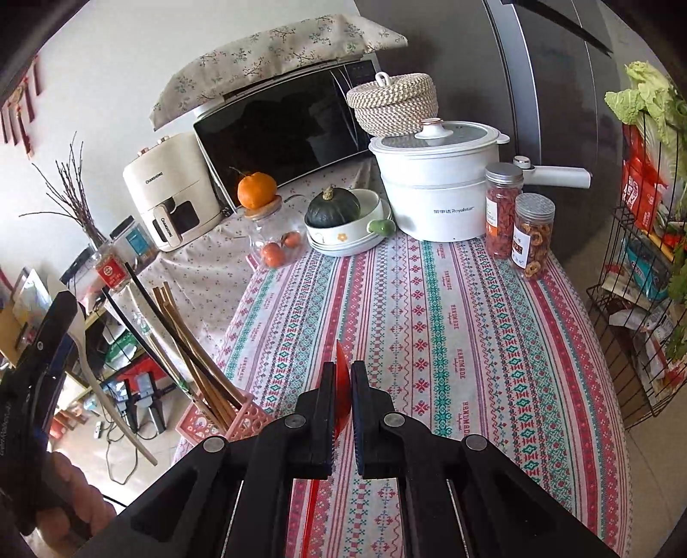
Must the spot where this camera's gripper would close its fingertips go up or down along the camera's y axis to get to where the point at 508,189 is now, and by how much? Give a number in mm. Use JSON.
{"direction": "up", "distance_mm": 190}

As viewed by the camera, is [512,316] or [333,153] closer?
[512,316]

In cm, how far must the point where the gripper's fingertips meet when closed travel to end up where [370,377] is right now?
19.4

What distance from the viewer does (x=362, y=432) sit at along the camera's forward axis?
73 mm

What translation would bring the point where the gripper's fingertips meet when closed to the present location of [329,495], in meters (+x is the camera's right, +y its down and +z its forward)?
(-0.017, 0.164, 0.092)

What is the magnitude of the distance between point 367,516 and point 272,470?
0.729 feet

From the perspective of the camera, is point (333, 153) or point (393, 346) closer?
point (393, 346)

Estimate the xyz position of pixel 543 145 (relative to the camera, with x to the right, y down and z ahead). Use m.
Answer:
(0.412, -0.326, 0.361)

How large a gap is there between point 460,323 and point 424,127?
329mm

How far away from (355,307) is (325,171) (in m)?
0.417

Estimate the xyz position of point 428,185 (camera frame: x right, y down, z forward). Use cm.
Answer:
(12.3, -17.3, 35.3)

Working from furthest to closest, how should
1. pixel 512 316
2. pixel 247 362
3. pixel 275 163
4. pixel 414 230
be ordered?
1. pixel 275 163
2. pixel 414 230
3. pixel 247 362
4. pixel 512 316

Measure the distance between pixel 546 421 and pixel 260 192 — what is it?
0.564 meters

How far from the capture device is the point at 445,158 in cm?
31.1

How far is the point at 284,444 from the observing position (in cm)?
6.4

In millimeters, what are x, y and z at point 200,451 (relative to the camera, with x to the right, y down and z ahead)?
(-40, 41, 56)

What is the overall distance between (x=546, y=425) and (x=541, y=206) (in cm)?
26.1

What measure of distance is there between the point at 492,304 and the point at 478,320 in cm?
3.5

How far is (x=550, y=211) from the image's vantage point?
9.55 inches

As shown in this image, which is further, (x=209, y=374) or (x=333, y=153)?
(x=333, y=153)

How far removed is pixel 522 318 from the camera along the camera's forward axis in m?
0.292

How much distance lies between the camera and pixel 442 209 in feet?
1.225

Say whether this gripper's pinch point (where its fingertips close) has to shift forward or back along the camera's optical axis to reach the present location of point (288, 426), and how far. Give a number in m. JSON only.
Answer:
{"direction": "back", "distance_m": 0.057}

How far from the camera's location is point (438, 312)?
347 millimetres

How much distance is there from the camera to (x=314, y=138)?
0.537 meters

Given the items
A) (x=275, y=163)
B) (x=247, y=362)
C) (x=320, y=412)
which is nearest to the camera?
(x=320, y=412)

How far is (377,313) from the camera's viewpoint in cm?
37.8
